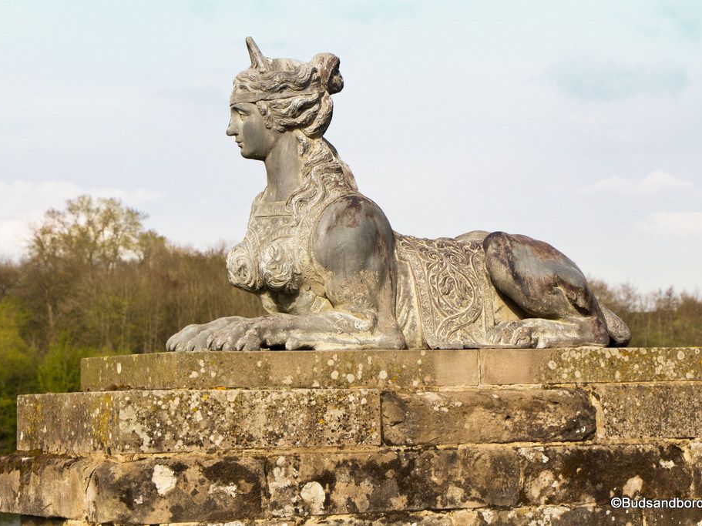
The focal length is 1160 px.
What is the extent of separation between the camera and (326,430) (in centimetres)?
584

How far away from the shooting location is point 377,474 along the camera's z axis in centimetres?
588

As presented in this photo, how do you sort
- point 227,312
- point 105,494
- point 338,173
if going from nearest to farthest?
1. point 105,494
2. point 338,173
3. point 227,312

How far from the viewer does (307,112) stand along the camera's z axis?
23.1ft

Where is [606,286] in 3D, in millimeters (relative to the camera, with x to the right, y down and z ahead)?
(7517, 704, 34299)

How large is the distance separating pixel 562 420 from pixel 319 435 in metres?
1.38

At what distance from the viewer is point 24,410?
6.73 m

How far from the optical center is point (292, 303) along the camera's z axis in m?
6.86

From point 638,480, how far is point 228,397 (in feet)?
7.62

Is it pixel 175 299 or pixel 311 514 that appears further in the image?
pixel 175 299

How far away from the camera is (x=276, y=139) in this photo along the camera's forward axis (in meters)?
7.04

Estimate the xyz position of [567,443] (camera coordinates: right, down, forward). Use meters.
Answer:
(1.17, 0.98, 6.31)

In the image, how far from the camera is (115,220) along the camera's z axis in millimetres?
47447

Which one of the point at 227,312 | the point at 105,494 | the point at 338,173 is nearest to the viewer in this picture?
the point at 105,494

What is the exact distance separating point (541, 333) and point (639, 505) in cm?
114

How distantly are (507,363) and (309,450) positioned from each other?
1.27 meters

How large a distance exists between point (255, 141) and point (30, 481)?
2.36m

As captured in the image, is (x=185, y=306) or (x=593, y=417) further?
(x=185, y=306)

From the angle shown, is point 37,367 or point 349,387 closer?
point 349,387

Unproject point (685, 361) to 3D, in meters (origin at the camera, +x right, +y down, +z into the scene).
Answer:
(1.90, 0.56, 6.61)

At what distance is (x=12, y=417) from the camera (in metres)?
35.4

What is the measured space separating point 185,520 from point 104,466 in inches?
18.4

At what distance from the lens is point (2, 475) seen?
658cm
